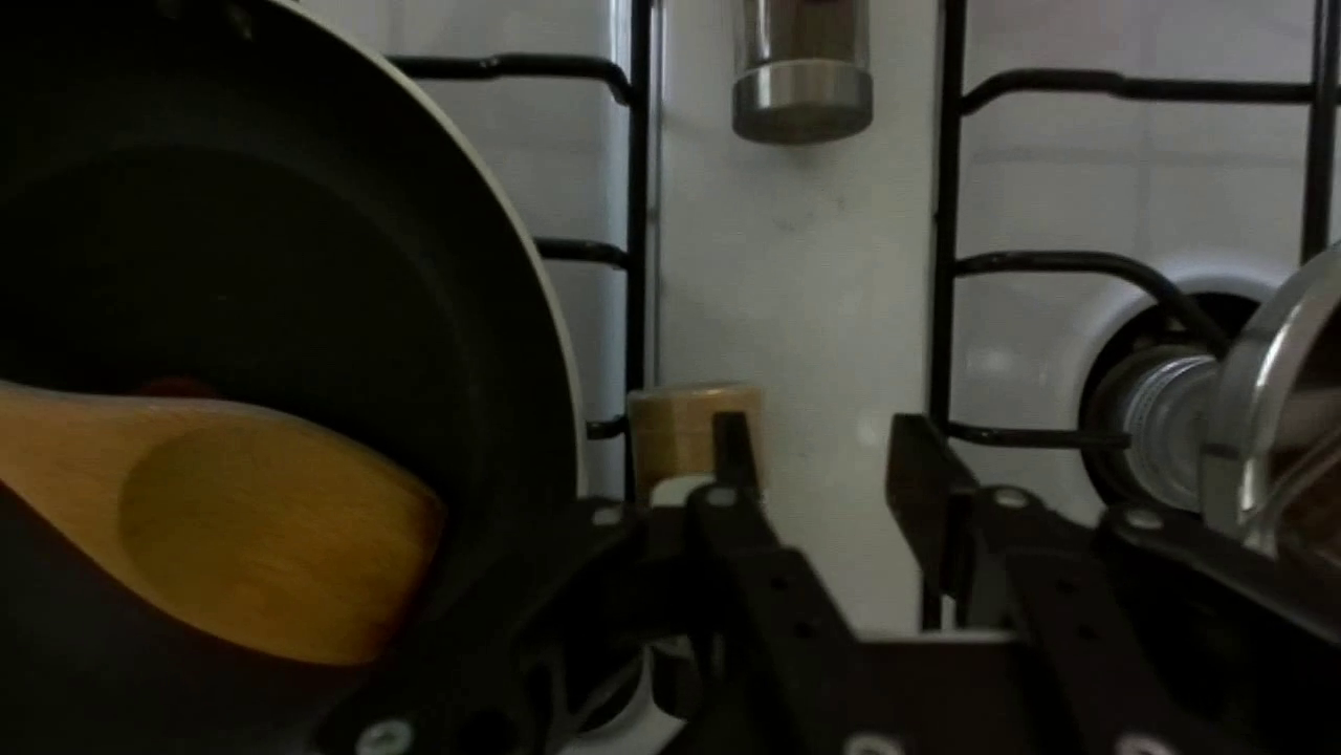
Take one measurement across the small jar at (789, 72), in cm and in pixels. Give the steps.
Physical size ≈ 4.0 cm
Edge pixels: (737, 72), (867, 72)
Size in pixels = 867 - 737 = 130 px
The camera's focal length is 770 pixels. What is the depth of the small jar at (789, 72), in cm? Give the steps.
Depth = focal length * physical size / size in pixels = 770 * 4.0 / 130 = 23.7 cm
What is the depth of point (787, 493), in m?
0.281
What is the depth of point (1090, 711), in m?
0.074
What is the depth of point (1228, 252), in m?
0.294
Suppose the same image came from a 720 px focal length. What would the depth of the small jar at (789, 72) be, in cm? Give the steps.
Depth = focal length * physical size / size in pixels = 720 * 4.0 / 130 = 22.2 cm
